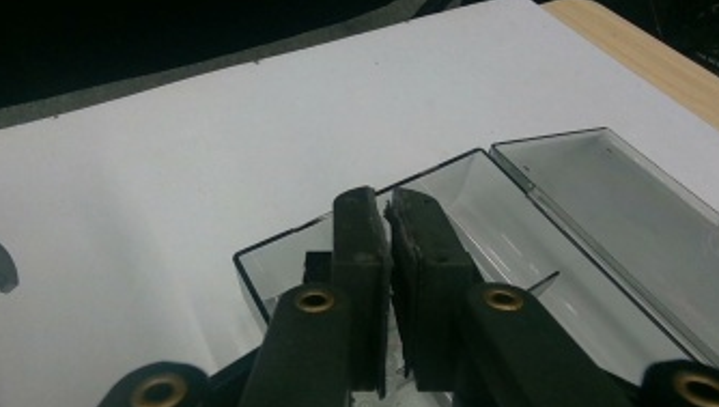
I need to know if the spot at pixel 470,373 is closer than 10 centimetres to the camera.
yes
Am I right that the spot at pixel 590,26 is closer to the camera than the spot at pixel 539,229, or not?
no
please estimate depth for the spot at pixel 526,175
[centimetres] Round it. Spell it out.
twenty-one centimetres
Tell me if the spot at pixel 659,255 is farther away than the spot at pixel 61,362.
yes
